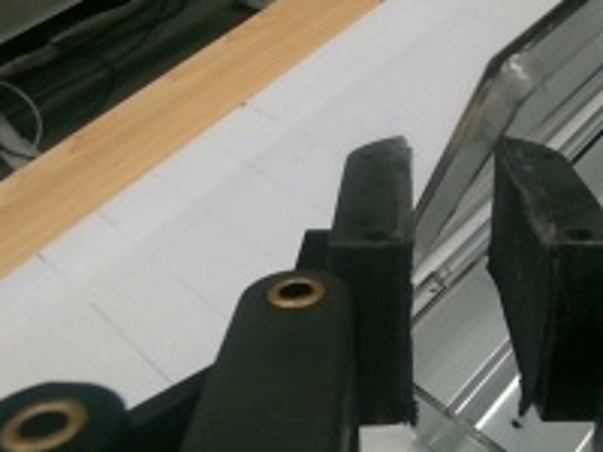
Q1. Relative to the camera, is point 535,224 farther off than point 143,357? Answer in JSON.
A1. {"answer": false}

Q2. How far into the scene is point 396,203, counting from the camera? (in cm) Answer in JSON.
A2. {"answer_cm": 9.1}

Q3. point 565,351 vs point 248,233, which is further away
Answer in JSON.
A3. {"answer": "point 248,233"}

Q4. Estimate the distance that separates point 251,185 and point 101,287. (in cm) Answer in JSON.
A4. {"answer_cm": 7.6}

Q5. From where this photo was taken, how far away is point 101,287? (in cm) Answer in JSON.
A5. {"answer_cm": 28.8}

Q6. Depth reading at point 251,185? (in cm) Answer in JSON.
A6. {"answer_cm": 30.6}

